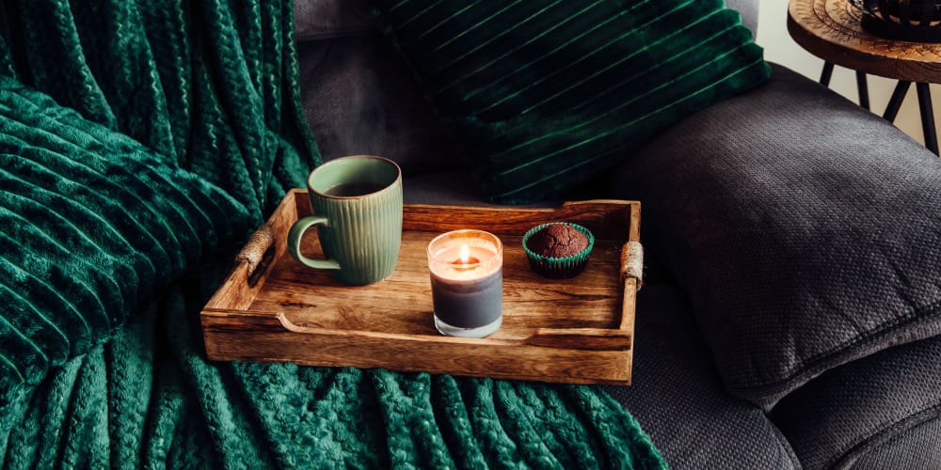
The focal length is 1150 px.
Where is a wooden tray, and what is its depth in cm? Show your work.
Pixel: (404, 303)
Edges: (200, 314), (633, 295)
Size in the image = √((633 − 200)² + (314 − 295)²) = 433 px
Actual size ≈ 40.6 cm
Distance = focal length × actual size ÷ size in the image = 1150 × 40.6 ÷ 433 = 107.8 cm
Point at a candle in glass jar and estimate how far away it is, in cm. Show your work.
Pixel: (467, 283)
Edges: (464, 230), (470, 336)
Size in the image = √((470 − 464)² + (336 − 230)²) = 106 px
Actual size ≈ 9.5 cm
Distance = focal length × actual size ÷ size in the image = 1150 × 9.5 ÷ 106 = 103.1 cm
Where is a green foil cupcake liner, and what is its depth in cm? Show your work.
Pixel: (558, 262)
Edges: (526, 256), (590, 253)
Size in the image = √((590 − 526)² + (256 − 253)²) = 64 px
Actual size ≈ 6.2 cm
Distance = focal length × actual size ÷ size in the image = 1150 × 6.2 ÷ 64 = 111.4 cm
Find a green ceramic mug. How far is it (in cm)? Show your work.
Pixel: (354, 218)
Edges: (347, 283), (360, 155)
Size in the image = √((360 − 347)² + (283 − 155)²) = 129 px
Actual size ≈ 12.2 cm
Distance = focal length × actual size ÷ size in the image = 1150 × 12.2 ÷ 129 = 108.8 cm
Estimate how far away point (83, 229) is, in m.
1.10
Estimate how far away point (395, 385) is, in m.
1.03
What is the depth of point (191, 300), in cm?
118.2
